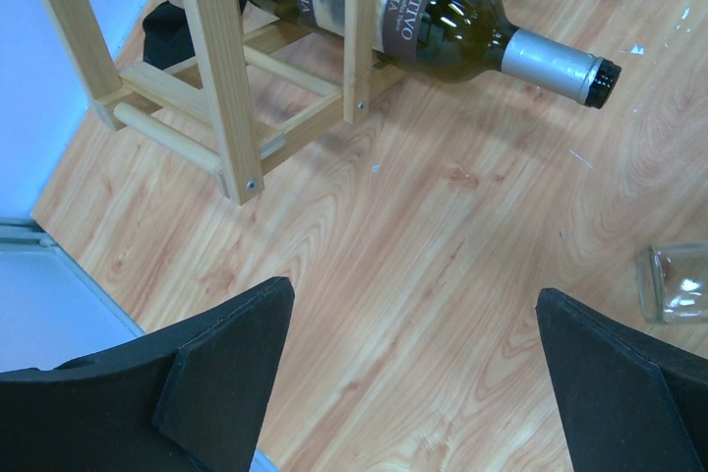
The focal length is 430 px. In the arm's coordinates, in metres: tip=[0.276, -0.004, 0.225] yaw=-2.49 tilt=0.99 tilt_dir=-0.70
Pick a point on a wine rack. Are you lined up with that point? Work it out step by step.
Wine rack: at (140, 92)
Spot straight below the gripper: (498, 283)
Offset right in the picture ≈ -0.198 m
Offset up in the picture ≈ 0.116 m
Picture right, in the arm's axes = (cos(yaw), sin(yaw)) = (cos(-2.49), sin(-2.49)) = (-0.795, -0.606)
Picture up, in the arm's axes = (-sin(yaw), cos(yaw)) = (0.606, -0.795)
Move = offset right * picture right + offset up * picture up = -0.198 * (-0.795, -0.606) + 0.116 * (0.606, -0.795) = (0.228, 0.028) m
New position = tip + move = (0.276, -0.004) + (0.228, 0.028) = (0.504, 0.024) m
Distance to move = sqrt(0.228^2 + 0.028^2) = 0.230 m
Lined up (within 0.02 m)? 0.230 >= 0.02, so no
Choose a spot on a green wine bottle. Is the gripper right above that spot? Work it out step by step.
Green wine bottle: at (449, 39)
Spot straight below the gripper: (498, 283)
Offset right in the picture ≈ -0.016 m
Offset up in the picture ≈ 0.154 m
Picture right, in the arm's axes = (cos(yaw), sin(yaw)) = (cos(-2.49), sin(-2.49)) = (-0.795, -0.606)
Picture up, in the arm's axes = (-sin(yaw), cos(yaw)) = (0.606, -0.795)
Move = offset right * picture right + offset up * picture up = -0.016 * (-0.795, -0.606) + 0.154 * (0.606, -0.795) = (0.106, -0.113) m
New position = tip + move = (0.276, -0.004) + (0.106, -0.113) = (0.382, -0.117) m
Distance to move = sqrt(0.106^2 + (-0.113)^2) = 0.155 m
Lined up (within 0.02 m)? 0.155 >= 0.02, so no
